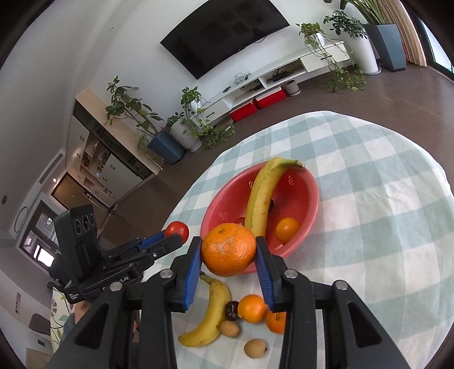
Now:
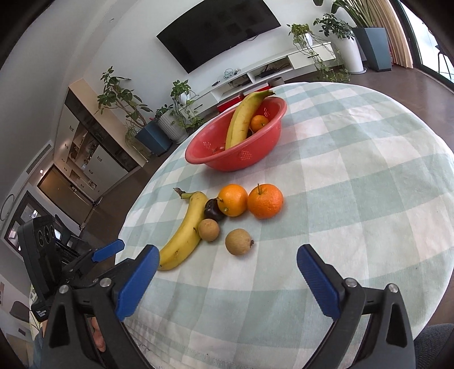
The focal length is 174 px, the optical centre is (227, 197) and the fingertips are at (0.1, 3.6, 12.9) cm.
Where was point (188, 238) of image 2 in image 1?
[212, 333]
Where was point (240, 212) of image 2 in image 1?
[259, 320]
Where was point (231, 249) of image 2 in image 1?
[249, 355]
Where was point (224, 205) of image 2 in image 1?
[244, 316]
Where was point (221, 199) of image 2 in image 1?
[241, 311]
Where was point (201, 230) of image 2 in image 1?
[223, 331]
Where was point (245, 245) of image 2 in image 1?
[260, 354]
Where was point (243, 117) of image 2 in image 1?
[264, 195]
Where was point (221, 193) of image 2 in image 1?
[241, 305]
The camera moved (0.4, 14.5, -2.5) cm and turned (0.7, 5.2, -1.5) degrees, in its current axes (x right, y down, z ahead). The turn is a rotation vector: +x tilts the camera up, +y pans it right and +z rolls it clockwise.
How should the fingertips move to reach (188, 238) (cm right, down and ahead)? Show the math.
Match in image 1: (212, 333)
Lens distortion: too large to triangulate
Depth ≈ 21.4 cm
Right of the camera ≈ -5.0 cm
Down from the camera ≈ 5.3 cm
Offset = (right, down, depth) - fingertips = (-5.0, 5.3, 21.4) - (0.1, 3.6, 12.9) = (-5.1, 1.7, 8.5) cm
Would closing now pinch that exact spot? no
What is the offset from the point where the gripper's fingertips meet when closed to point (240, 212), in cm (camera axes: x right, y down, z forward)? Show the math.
Match in image 1: (259, 320)
Lens distortion: too large to triangulate
Depth ≈ 20.7 cm
Right of the camera = (x - centre x) * depth / focal length = (240 - 227) * 20.7 / 174 = 1.5 cm
Down from the camera = (y - centre y) * depth / focal length = (212 - 197) * 20.7 / 174 = 1.8 cm
Offset = (right, down, depth) - fingertips = (1.5, 1.8, 20.7) - (0.1, 3.6, 12.9) = (1.4, -1.8, 7.8) cm
Would closing now pinch that exact spot? no
